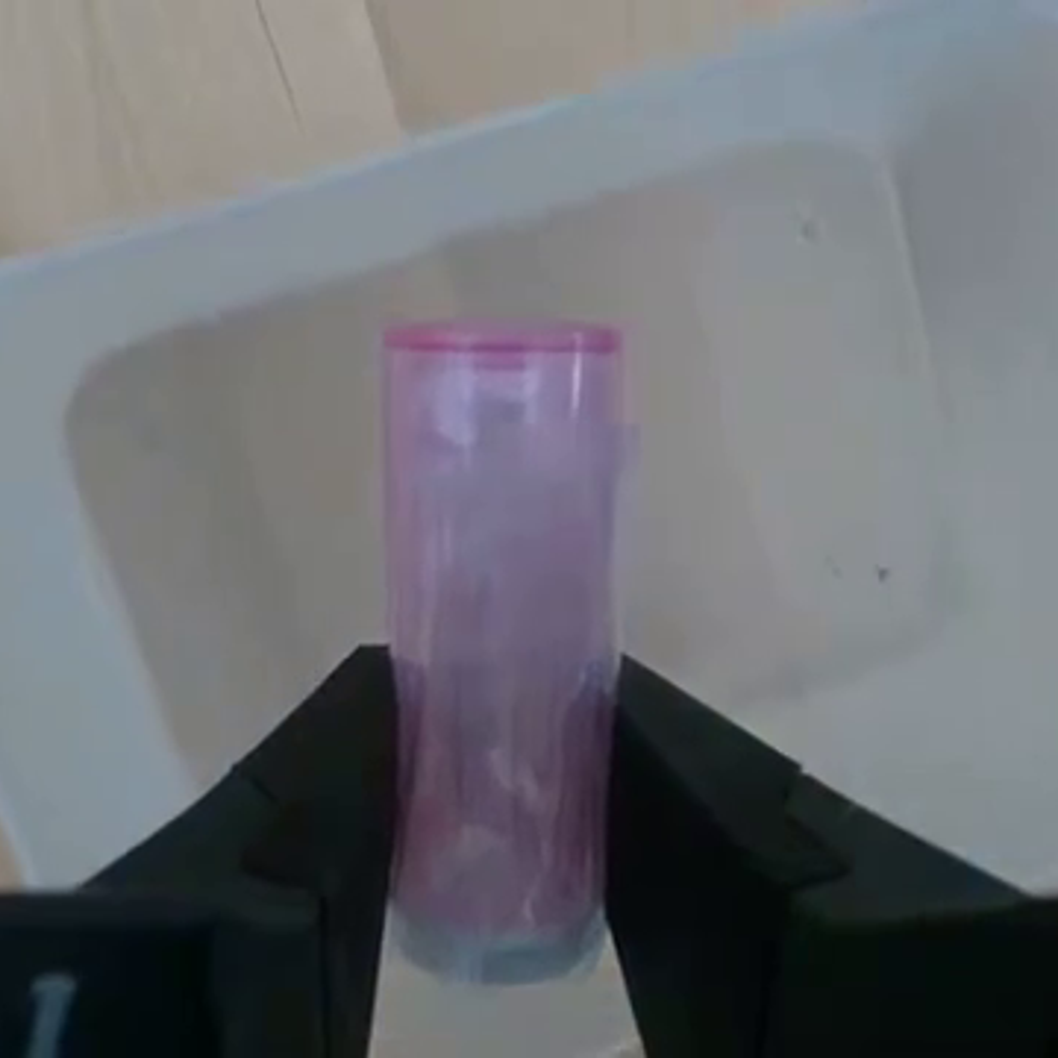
1. Is the breadth of the small translucent pink medicine bottle smaller than 2 inches? Write 1 for yes and 0 for no.
1
